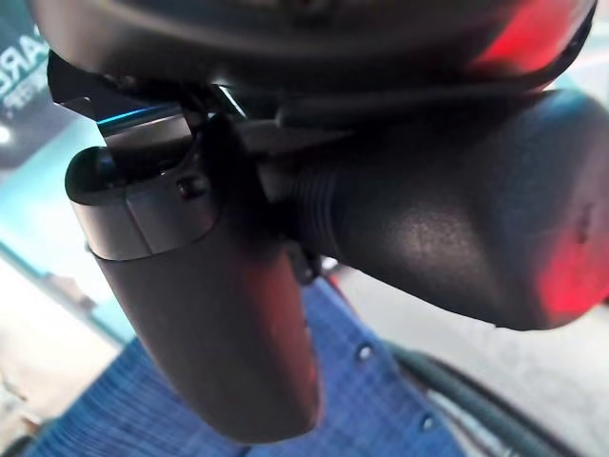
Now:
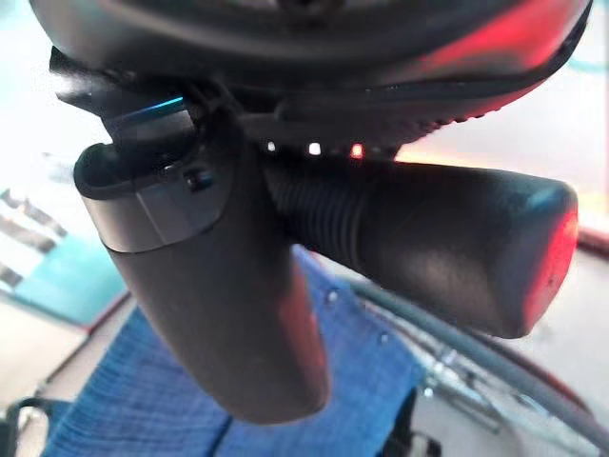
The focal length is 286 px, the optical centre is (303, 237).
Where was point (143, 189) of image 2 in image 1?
on the gripper
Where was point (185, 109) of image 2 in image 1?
moved
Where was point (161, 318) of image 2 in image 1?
on the gripper
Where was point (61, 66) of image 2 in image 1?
on the gripper
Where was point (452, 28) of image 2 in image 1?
on the gripper
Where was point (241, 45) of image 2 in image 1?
on the gripper
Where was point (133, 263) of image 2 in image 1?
on the gripper
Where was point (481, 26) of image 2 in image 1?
on the gripper
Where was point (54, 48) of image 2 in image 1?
on the gripper
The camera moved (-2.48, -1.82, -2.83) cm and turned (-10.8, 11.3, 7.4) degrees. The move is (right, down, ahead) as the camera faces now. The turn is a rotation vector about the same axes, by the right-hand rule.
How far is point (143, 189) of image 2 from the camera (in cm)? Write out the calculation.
Same point in image 1: it moves with the camera, so can't triangulate
Estimated depth ≈ 5.0 cm
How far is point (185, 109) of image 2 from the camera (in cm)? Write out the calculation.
Same point in image 1: it moved, so can't triangulate
Estimated depth ≈ 5.2 cm
